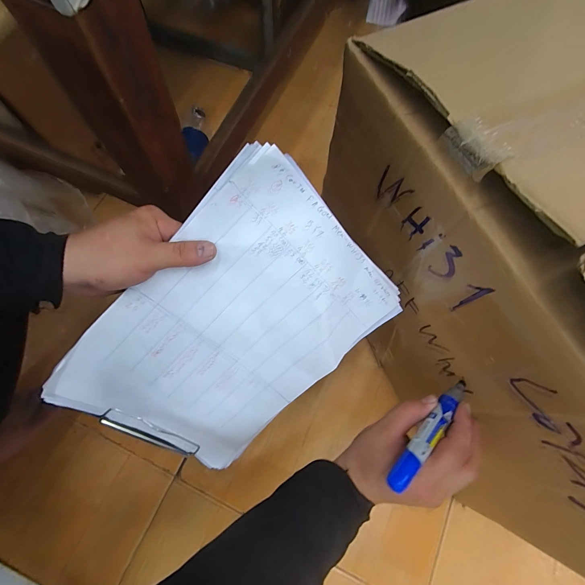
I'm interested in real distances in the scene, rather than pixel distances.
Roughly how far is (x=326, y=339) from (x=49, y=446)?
1.585ft

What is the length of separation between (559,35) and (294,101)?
558 mm

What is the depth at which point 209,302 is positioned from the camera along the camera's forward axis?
0.958ft

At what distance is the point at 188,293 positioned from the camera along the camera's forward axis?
285 millimetres

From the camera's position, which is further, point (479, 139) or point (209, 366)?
point (209, 366)

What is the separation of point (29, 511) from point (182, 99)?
30.77 inches

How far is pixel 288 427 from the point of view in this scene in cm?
49.3

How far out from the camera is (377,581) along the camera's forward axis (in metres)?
0.43

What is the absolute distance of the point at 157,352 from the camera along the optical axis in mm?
295

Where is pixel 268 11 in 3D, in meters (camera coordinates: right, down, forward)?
(-0.053, -0.607, 0.654)

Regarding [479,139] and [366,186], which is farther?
[366,186]

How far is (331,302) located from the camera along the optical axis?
1.009ft

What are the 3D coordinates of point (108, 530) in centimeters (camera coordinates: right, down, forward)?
(-26.9, 34.8, 44.4)

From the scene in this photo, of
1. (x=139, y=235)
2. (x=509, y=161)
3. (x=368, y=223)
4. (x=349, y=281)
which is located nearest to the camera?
(x=509, y=161)

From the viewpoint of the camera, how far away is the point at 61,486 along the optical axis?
461mm

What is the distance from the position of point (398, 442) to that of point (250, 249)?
222mm

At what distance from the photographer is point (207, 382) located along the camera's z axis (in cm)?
32.2

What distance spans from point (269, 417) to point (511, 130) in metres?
0.34

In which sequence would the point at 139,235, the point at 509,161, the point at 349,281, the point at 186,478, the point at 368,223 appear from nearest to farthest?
1. the point at 509,161
2. the point at 139,235
3. the point at 349,281
4. the point at 368,223
5. the point at 186,478

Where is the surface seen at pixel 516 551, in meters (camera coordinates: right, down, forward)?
(0.322, 0.372, 0.436)

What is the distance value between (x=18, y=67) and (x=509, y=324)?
683mm

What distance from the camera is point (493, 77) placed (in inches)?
9.39

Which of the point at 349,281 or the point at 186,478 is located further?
the point at 186,478
